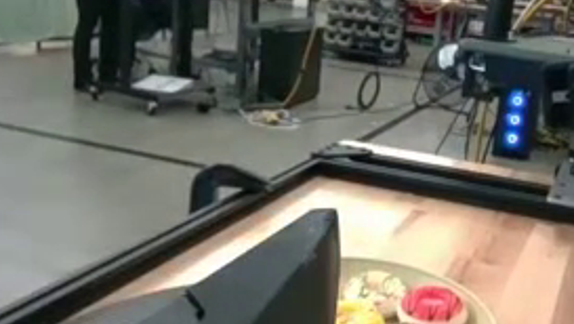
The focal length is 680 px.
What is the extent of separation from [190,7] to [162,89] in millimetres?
550

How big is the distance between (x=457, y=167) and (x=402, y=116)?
2807 mm

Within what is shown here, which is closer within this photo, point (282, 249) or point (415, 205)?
point (282, 249)

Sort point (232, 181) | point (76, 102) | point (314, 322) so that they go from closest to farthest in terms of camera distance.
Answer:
point (314, 322) → point (232, 181) → point (76, 102)

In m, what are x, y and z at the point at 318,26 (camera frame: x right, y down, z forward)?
(0.199, -0.818, 4.140)

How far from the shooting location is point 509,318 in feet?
1.475

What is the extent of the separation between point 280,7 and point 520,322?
4.290 meters

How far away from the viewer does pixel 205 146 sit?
10.905ft

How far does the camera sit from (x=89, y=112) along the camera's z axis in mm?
3892

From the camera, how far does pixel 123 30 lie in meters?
4.102

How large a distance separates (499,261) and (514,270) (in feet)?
0.061

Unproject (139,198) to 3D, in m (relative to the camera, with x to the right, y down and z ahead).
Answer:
(-0.522, 0.132, 2.711)

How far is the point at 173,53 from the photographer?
421.9 cm

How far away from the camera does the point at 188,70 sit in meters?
4.260

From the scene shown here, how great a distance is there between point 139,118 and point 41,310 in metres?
3.359

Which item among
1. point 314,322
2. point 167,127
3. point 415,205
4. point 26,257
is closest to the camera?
point 314,322

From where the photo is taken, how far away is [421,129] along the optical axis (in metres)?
3.347

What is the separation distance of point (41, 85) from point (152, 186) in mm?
1952

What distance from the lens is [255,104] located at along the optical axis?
4008 millimetres

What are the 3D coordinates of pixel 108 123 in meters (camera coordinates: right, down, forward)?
(-0.871, -0.203, 3.715)

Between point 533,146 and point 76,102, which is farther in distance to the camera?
point 76,102

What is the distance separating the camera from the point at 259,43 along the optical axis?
400.1 cm

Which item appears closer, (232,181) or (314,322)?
(314,322)
